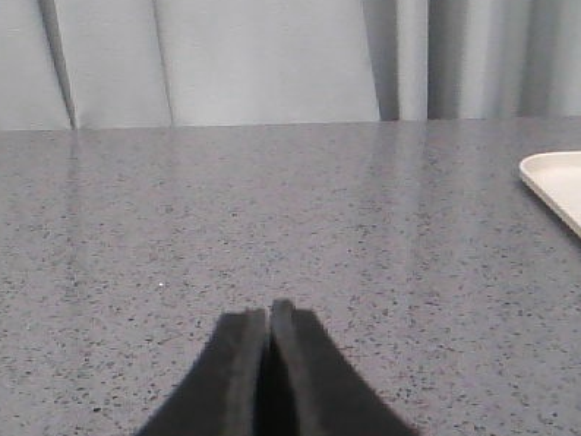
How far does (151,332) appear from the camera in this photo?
1.029 feet

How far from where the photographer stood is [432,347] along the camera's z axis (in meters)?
0.301

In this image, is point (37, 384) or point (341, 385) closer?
point (341, 385)

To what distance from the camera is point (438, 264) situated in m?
0.374

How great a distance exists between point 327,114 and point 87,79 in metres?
0.215

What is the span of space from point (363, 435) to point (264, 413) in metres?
0.032

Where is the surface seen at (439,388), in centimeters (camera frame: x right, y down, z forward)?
(5.6, 6.4, 27.5)

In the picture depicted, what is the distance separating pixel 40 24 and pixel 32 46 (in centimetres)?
2.0

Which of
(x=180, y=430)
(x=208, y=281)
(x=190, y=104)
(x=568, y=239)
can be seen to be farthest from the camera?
(x=190, y=104)

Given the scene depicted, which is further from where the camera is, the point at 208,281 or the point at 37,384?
the point at 208,281

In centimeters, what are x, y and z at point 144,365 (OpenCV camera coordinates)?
(-5.9, 5.9, 29.1)

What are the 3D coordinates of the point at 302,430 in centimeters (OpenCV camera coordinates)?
(0.1, 2.4, 8.3)

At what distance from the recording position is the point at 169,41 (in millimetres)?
629

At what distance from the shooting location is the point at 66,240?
0.410 meters

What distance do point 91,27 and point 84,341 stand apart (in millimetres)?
372

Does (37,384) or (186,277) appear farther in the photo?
(186,277)

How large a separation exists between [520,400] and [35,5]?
50.7cm

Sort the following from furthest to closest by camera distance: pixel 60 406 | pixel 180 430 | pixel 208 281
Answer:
1. pixel 208 281
2. pixel 60 406
3. pixel 180 430

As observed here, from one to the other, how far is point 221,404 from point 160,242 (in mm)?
326

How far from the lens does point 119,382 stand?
28.1 cm

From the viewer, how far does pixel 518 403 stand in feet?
0.874

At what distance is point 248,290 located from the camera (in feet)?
1.149

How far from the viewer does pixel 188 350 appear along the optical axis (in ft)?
0.989
